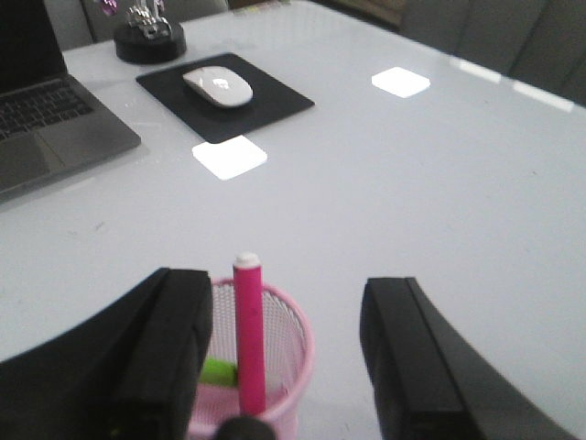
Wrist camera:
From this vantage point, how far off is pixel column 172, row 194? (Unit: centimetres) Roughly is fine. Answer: About 45 centimetres
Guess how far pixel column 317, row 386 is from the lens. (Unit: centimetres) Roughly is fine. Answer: About 31 centimetres
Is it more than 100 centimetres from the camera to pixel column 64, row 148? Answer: No
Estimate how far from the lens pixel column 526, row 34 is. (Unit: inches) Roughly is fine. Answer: About 37 inches
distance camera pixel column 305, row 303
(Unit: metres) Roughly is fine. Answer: About 0.36 metres
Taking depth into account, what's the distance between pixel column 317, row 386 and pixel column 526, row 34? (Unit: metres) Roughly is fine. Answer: About 0.91 metres
